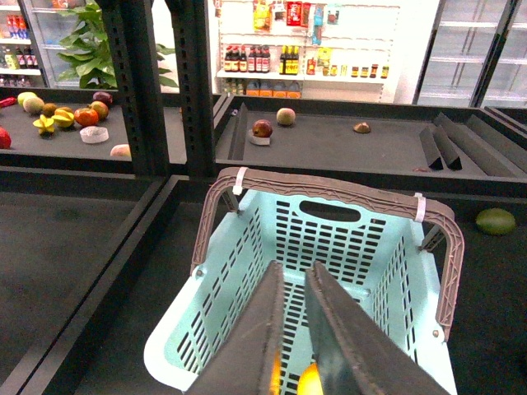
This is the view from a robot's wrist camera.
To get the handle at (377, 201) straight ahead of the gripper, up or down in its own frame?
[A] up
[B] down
B
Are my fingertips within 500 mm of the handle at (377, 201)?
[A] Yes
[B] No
A
